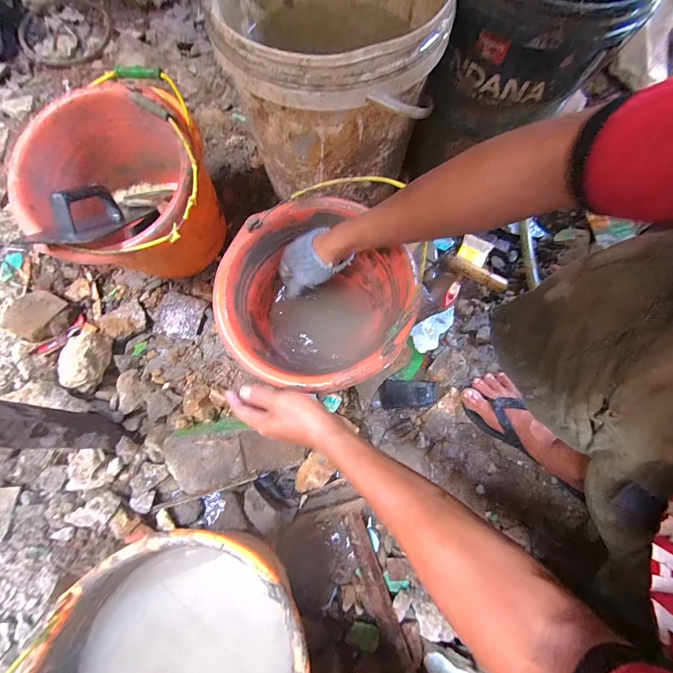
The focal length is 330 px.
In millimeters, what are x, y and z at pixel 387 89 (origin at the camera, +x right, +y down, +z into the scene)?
(62, -298, 401)

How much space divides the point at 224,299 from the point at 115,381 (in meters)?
0.390

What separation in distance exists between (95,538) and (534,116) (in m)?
1.060

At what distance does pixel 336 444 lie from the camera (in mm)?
355

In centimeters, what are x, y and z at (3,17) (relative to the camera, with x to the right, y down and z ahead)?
(-88.0, -84.3, 87.9)

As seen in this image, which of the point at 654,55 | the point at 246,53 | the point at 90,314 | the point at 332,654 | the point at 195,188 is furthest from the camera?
the point at 654,55

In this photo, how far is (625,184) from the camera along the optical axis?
0.228 m

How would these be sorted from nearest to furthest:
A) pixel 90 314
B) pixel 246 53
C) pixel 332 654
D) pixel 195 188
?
pixel 246 53
pixel 195 188
pixel 332 654
pixel 90 314

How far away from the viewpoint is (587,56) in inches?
18.39

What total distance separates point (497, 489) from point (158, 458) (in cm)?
61.1

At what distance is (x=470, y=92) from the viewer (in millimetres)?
546

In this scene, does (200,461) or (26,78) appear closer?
(200,461)

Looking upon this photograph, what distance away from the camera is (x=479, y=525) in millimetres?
294

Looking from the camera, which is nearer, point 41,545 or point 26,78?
point 41,545

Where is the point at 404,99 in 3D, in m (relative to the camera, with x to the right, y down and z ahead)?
(0.093, -0.323, 0.454)

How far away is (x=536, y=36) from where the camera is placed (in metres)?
0.437

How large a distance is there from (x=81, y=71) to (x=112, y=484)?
3.397 ft

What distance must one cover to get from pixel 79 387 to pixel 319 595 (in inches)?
22.51

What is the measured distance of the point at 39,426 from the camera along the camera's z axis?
457mm

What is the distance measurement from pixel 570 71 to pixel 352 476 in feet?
2.106

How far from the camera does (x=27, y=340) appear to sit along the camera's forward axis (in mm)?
638

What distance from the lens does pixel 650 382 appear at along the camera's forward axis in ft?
0.692

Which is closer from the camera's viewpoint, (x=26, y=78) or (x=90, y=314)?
(x=90, y=314)
